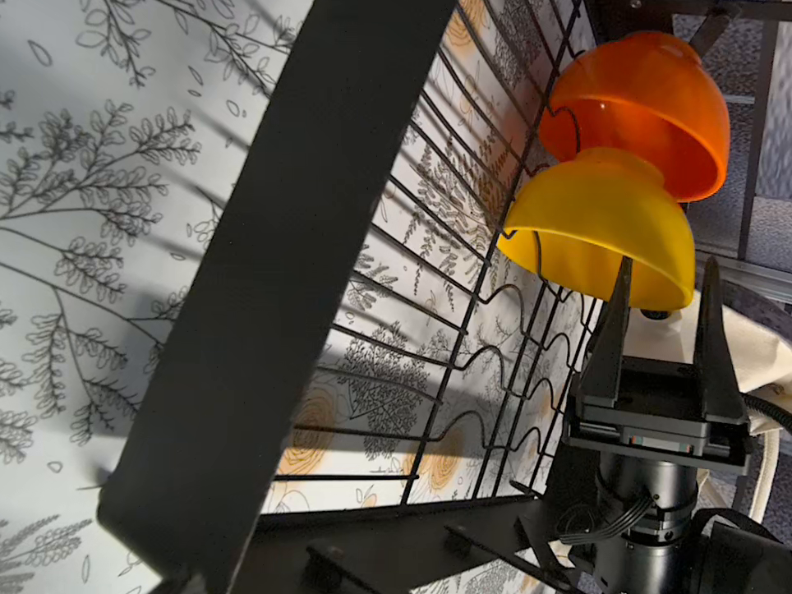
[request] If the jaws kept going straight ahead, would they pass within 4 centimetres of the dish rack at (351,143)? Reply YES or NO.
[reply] NO.
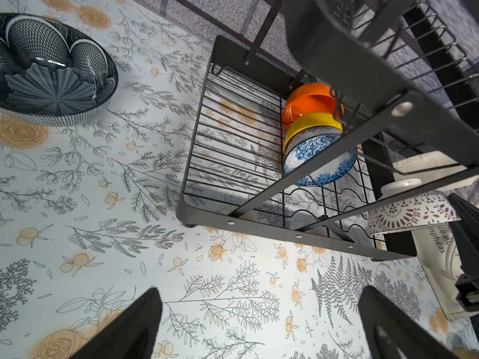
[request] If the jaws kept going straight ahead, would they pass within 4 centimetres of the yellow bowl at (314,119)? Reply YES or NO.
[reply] NO.
